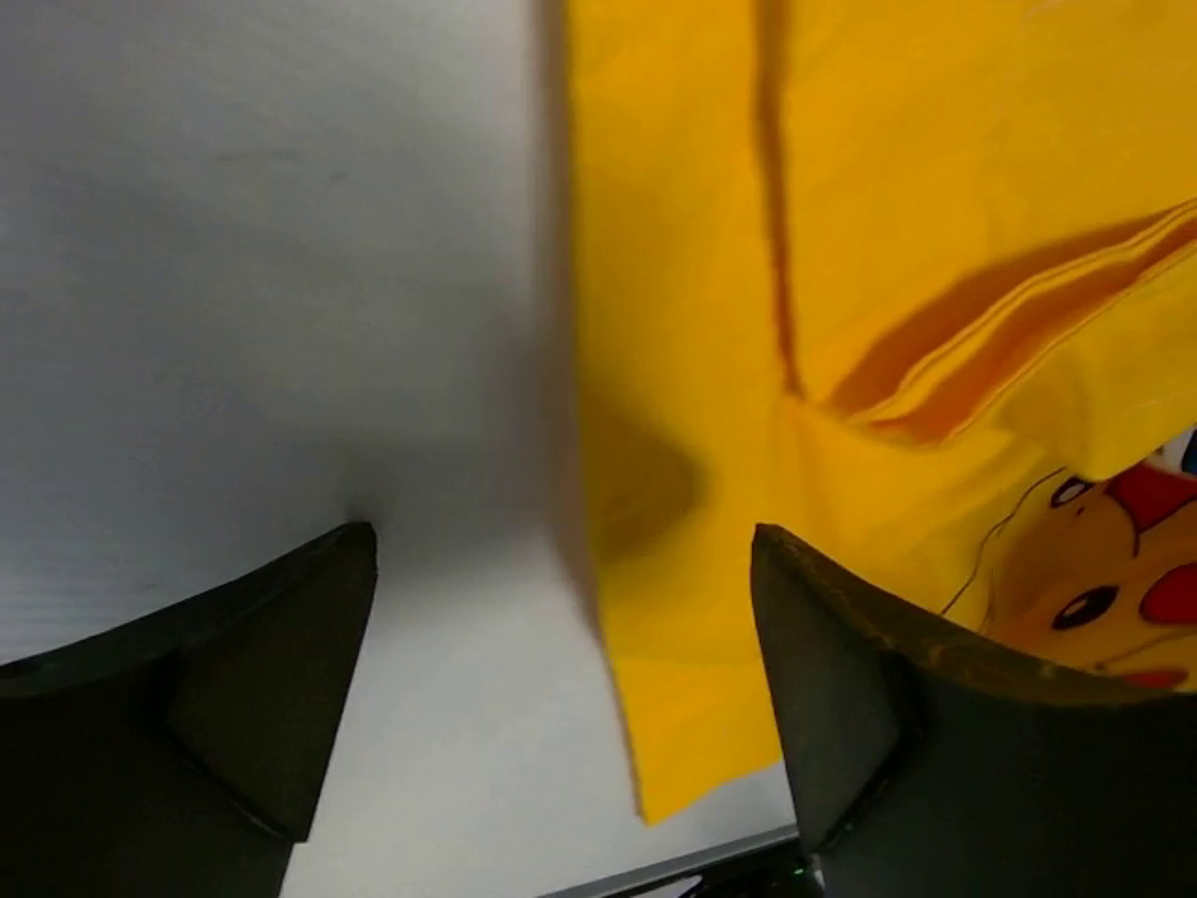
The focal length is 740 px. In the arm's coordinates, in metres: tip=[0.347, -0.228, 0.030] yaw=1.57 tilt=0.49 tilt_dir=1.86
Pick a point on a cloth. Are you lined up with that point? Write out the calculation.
Cloth: pixel (887, 270)
Where the gripper would land: (527, 488)
Error right in the image ≈ 0.082 m
Error up in the image ≈ 0.036 m
Image right, in the arm's axes = (cos(yaw), sin(yaw)) = (cos(1.57), sin(1.57)) = (0.001, 1.000)
Image up, in the arm's axes = (-sin(yaw), cos(yaw)) = (-1.000, 0.001)
Move = error right × image right + error up × image up = 0.082 × (0.001, 1.000) + 0.036 × (-1.000, 0.001) = (-0.036, 0.082) m
New position = tip + move = (0.347, -0.228) + (-0.036, 0.082) = (0.311, -0.146) m
Length of the move = √((-0.036)² + 0.082²) = 0.090 m
Lined up (within 0.02 m)? 0.090 ≥ 0.02, so no
